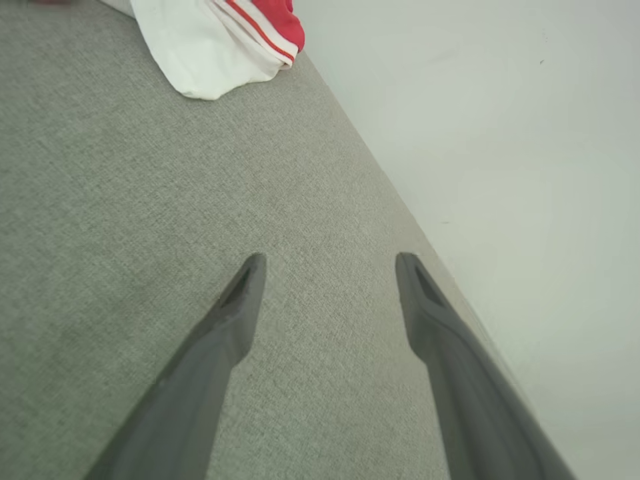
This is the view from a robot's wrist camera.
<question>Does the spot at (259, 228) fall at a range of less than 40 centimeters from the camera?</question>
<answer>Yes.</answer>
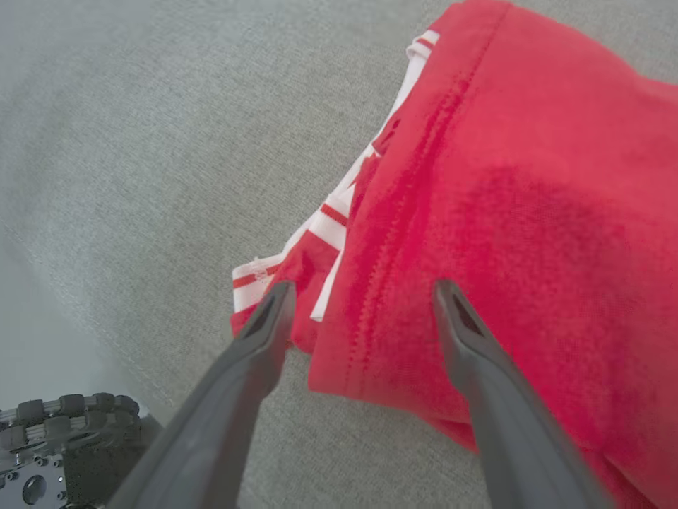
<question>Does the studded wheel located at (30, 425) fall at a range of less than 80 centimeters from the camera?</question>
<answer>Yes.</answer>
